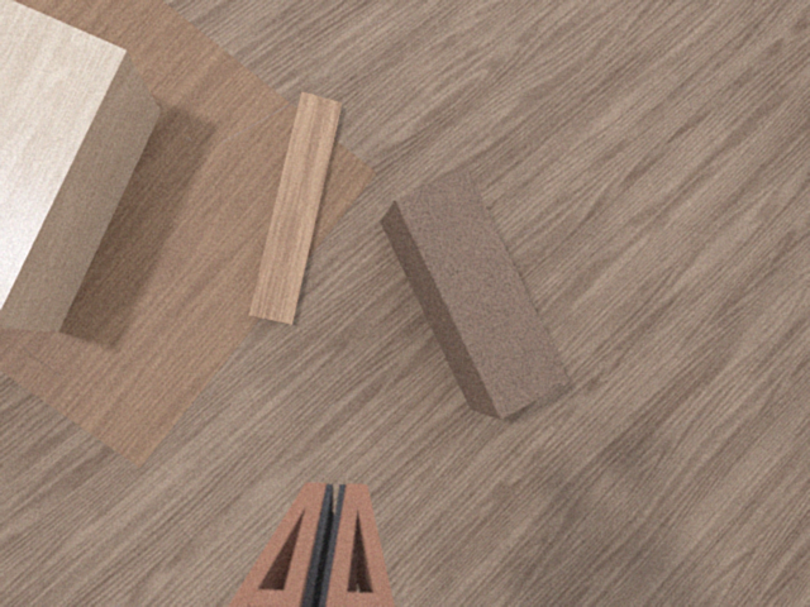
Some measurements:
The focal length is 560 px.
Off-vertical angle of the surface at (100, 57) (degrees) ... 90°
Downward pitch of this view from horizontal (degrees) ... 78°
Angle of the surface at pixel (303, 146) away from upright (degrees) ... 90°
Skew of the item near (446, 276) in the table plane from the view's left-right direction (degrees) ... 64°
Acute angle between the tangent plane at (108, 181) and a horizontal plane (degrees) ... 90°
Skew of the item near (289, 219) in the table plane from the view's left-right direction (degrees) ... 78°
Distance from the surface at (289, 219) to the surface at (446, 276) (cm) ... 13.1 cm
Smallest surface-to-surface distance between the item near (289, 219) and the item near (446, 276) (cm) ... 4.9 cm
